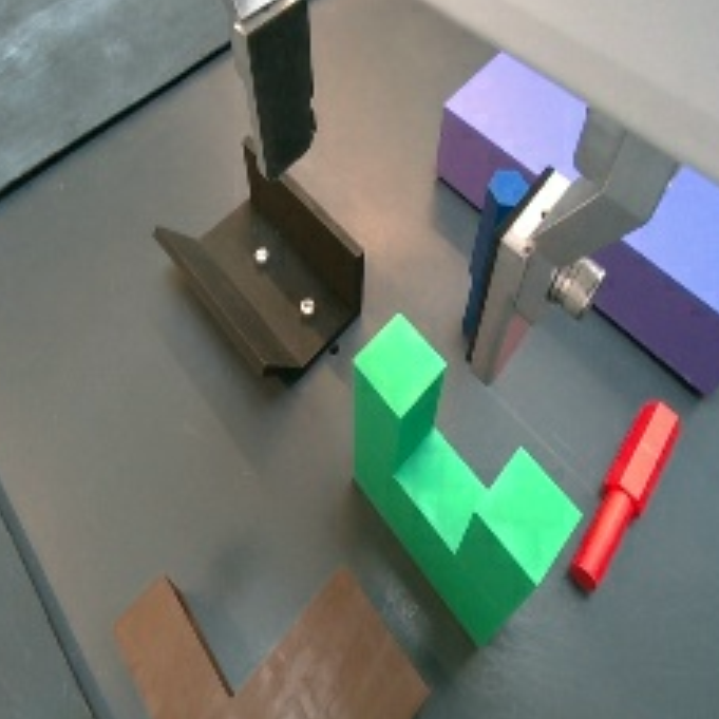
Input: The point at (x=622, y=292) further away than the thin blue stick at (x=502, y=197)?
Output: yep
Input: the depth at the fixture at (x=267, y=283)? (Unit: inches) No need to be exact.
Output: 14 inches
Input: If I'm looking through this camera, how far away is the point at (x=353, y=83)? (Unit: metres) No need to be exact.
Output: 0.46 metres
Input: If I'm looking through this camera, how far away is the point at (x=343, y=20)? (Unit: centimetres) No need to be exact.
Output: 51 centimetres
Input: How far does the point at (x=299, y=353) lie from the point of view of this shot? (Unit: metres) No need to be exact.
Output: 0.33 metres
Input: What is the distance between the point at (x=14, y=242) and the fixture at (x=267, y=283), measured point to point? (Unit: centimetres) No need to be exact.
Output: 21 centimetres
